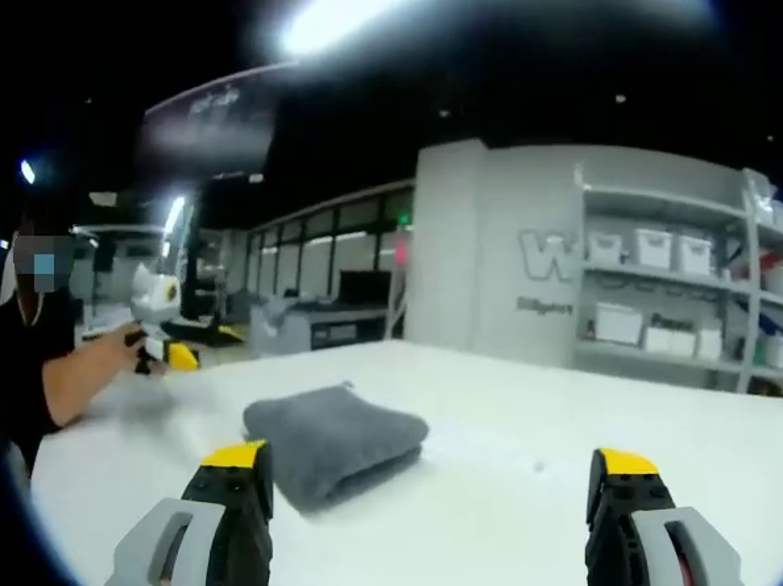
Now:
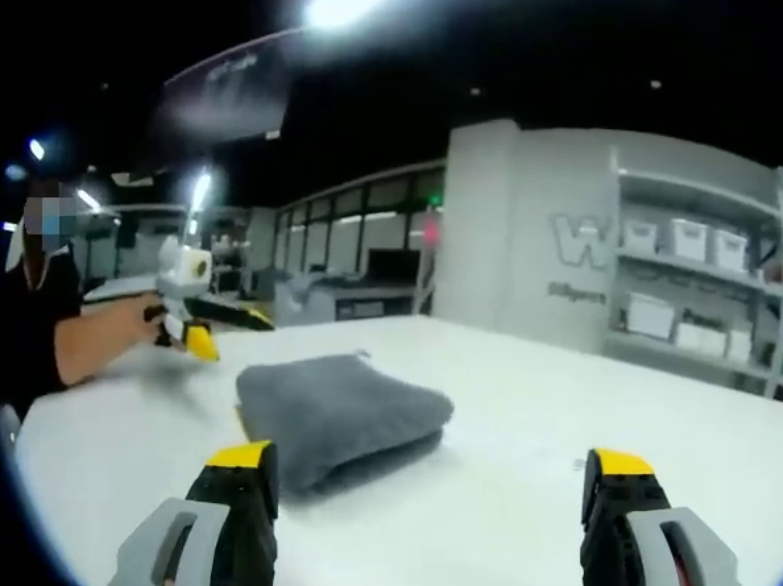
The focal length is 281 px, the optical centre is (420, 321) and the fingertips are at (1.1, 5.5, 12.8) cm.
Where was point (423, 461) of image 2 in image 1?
[407, 475]
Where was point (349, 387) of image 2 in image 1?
[343, 416]
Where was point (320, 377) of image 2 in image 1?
[314, 407]
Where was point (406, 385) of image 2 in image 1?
[389, 411]
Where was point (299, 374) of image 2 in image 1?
[294, 406]
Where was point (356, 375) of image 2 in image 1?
[346, 406]
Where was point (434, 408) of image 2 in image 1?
[413, 429]
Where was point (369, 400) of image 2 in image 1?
[361, 426]
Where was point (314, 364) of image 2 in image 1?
[305, 396]
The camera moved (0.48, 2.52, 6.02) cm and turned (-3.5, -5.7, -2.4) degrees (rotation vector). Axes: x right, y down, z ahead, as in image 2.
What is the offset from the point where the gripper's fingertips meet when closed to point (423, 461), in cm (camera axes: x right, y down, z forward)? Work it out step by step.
Match in image 1: (407, 475)
Lens distortion: too large to triangulate
Depth: about 24.2 cm
Right of the camera: about 0.3 cm
Down from the camera: about 13.3 cm
Offset = (right, down, depth) - fingertips = (0.3, 13.3, 24.2) - (1.1, 5.5, 12.8) = (-0.8, 7.8, 11.4) cm
Would closing now pinch that exact spot? no
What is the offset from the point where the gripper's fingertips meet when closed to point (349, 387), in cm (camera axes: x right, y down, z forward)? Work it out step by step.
Match in image 1: (343, 416)
Lens distortion: too large to triangulate
Depth: about 26.4 cm
Right of the camera: about -6.9 cm
Down from the camera: about 6.5 cm
Offset = (right, down, depth) - fingertips = (-6.9, 6.5, 26.4) - (1.1, 5.5, 12.8) = (-8.0, 1.0, 13.6) cm
Would closing now pinch that exact spot? no
